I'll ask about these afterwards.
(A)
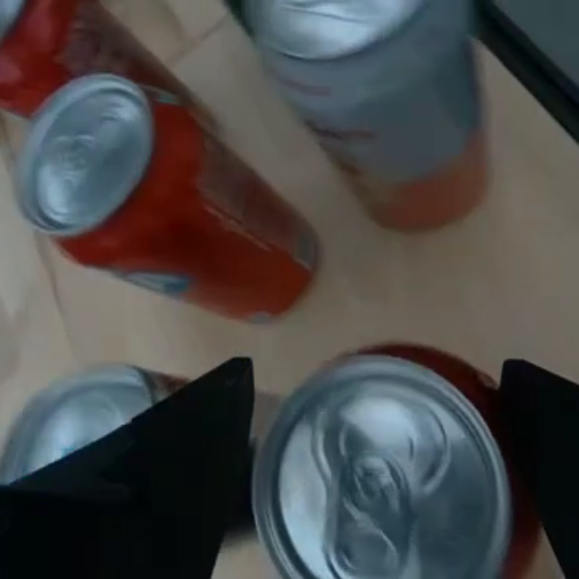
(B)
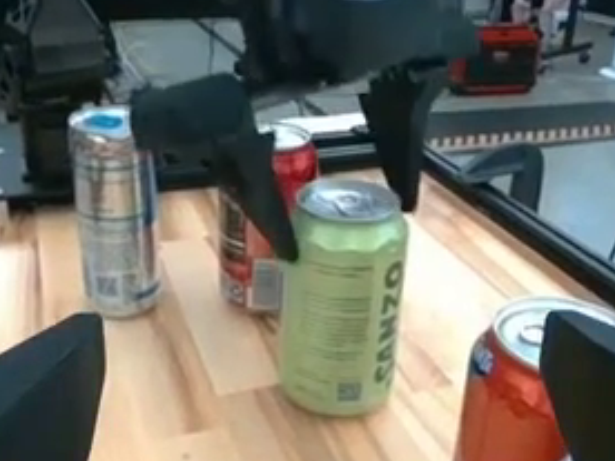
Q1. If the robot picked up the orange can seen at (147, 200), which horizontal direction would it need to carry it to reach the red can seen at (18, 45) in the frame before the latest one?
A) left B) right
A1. A)

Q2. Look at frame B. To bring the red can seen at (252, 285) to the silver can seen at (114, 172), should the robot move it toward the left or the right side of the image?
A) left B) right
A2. A)

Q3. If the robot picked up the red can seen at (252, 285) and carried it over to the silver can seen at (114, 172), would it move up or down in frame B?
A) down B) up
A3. B)

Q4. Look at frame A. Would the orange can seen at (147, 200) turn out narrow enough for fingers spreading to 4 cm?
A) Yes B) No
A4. B)

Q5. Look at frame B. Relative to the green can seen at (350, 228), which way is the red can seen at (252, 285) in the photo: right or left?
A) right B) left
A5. B)

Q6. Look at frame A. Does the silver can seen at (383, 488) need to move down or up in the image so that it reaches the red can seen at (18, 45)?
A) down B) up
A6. B)

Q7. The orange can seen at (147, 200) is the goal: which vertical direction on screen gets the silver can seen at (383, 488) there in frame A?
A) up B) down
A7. A)

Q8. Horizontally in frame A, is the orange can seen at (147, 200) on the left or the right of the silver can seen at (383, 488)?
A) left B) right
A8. A)

